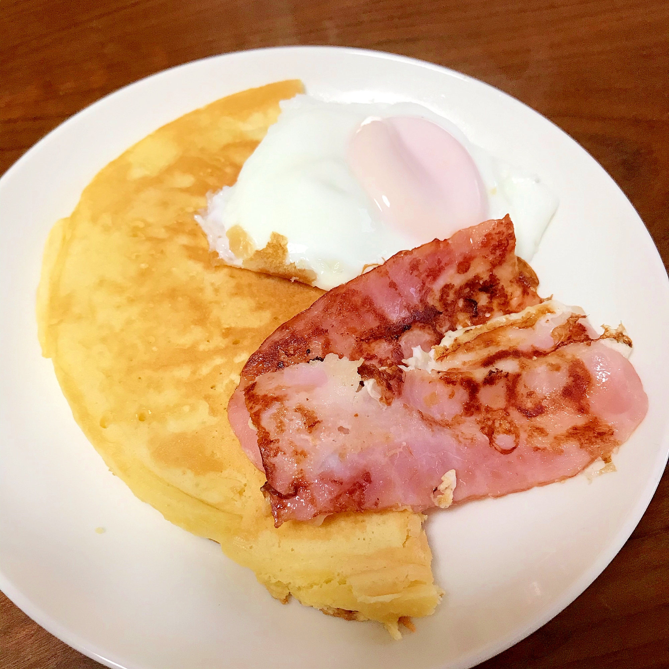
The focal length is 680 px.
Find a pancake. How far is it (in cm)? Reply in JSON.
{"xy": [190, 366], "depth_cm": 19.1}
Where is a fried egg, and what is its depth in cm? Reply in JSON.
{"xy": [363, 191], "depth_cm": 21.3}
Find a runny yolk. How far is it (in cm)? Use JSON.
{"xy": [417, 176], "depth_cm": 21.4}
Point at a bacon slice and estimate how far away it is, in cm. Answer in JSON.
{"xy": [432, 401], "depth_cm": 18.5}
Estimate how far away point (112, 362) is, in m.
0.190
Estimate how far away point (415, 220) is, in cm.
21.1
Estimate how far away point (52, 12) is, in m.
0.283
